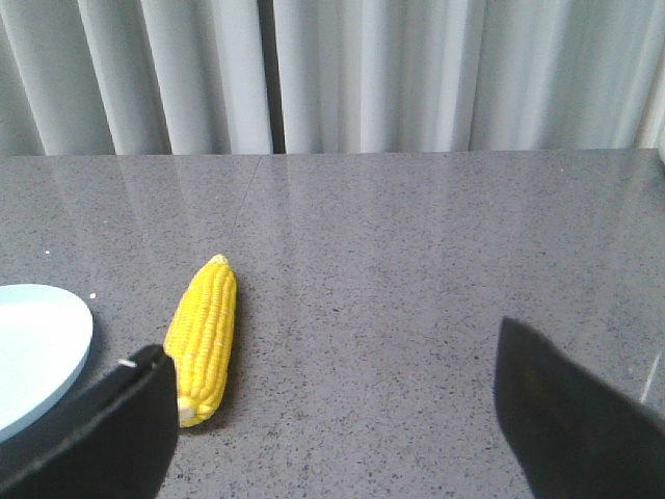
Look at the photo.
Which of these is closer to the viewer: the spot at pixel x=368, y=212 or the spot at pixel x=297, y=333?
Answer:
spot at pixel x=297, y=333
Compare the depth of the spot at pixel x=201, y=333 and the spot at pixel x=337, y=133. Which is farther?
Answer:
spot at pixel x=337, y=133
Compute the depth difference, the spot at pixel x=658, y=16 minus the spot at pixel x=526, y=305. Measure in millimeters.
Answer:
196
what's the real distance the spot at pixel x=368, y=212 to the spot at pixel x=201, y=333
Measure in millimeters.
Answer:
291
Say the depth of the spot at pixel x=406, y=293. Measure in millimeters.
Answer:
478
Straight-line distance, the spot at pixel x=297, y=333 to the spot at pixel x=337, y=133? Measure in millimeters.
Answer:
407
